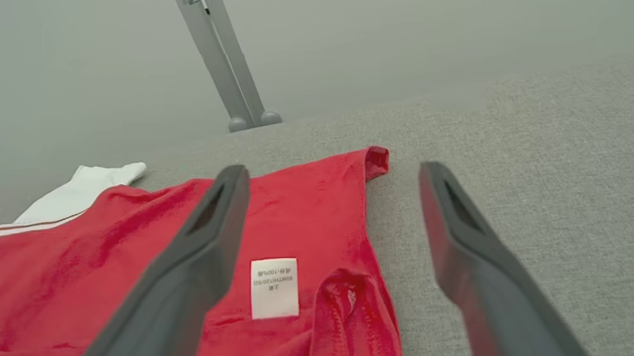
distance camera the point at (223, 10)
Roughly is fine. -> About 28 in.
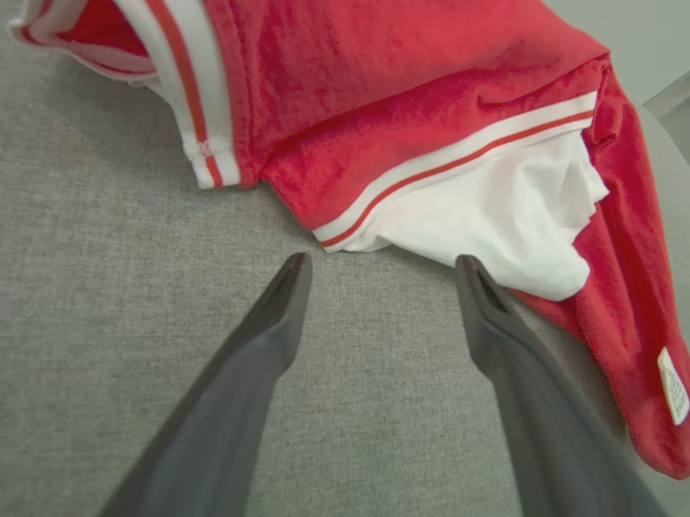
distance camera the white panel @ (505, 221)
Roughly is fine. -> About 7 in.
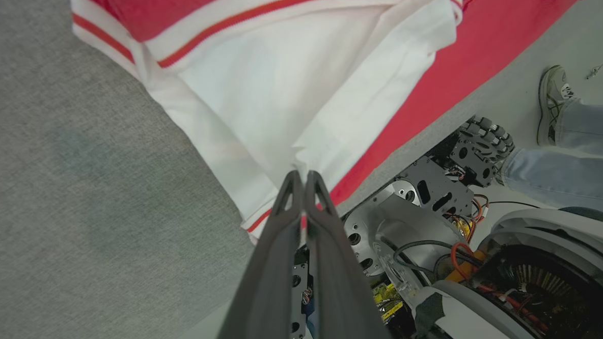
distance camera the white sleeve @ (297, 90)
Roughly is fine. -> About 6 in.
